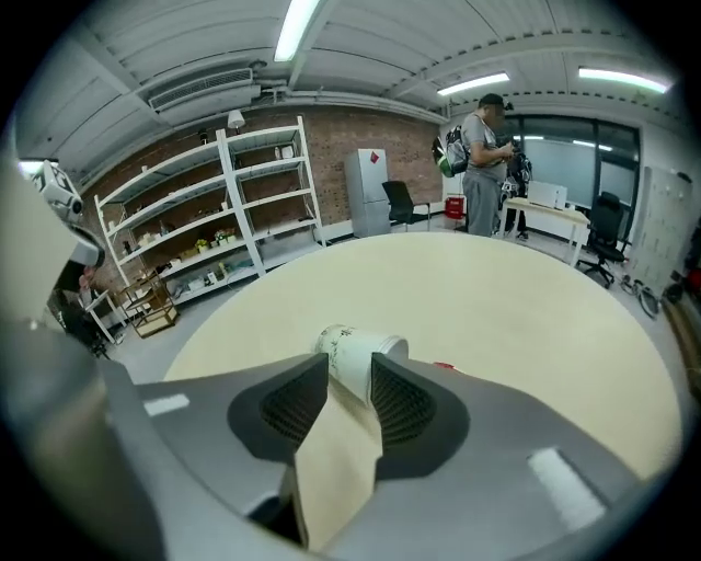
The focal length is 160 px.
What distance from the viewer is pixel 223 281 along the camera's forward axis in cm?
193.8

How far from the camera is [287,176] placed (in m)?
2.30

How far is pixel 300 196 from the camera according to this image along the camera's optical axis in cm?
256.1

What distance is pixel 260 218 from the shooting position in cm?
238.5

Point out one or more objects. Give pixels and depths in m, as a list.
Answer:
- person (482, 164): 0.945 m
- cup (356, 356): 0.137 m

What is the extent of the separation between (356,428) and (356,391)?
0.142 feet

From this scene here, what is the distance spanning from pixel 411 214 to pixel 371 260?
199.0 cm

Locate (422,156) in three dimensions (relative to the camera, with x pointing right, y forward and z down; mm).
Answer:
(1701, 3354, -2912)

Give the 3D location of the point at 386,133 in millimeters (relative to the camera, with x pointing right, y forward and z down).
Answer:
(693, 2761, -2936)

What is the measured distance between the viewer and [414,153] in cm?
323.8

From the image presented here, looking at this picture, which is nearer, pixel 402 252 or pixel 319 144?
pixel 402 252

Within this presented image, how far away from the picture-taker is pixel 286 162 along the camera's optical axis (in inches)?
69.11

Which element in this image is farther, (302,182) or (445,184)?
(445,184)

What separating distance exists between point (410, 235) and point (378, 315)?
1.411 feet

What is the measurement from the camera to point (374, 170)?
93.31 inches

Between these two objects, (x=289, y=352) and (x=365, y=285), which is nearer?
(x=289, y=352)

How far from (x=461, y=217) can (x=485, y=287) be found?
14.297ft

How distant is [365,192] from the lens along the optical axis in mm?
2462
